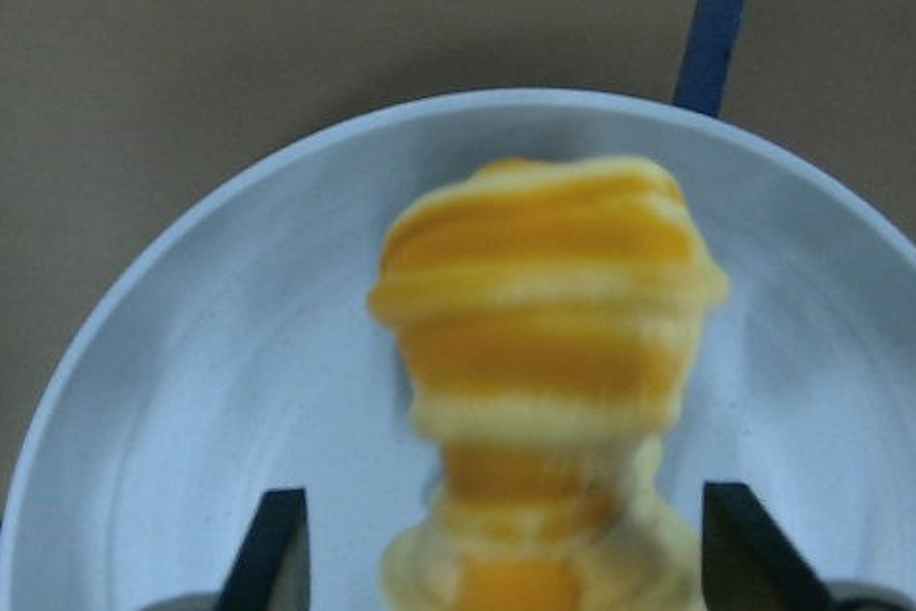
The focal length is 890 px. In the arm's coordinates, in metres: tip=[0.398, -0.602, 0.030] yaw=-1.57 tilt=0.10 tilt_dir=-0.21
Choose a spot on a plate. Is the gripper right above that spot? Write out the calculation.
Plate: at (229, 373)
Spot straight below the gripper: (502, 525)
Error right in the picture: about -0.055 m
Error up in the picture: about 0.024 m
Picture right, in the arm's axes = (cos(yaw), sin(yaw)) = (cos(-1.57), sin(-1.57)) = (0.001, -1.000)
Picture up, in the arm's axes = (-sin(yaw), cos(yaw)) = (1.000, 0.001)
Move = error right * picture right + error up * picture up = -0.055 * (0.001, -1.000) + 0.024 * (1.000, 0.001) = (0.024, 0.055) m
New position = tip + move = (0.398, -0.602) + (0.024, 0.055) = (0.422, -0.547) m
Length of the move = sqrt(0.024^2 + 0.055^2) = 0.060 m
Lined up (within 0.02 m)? 0.060 >= 0.02, so no
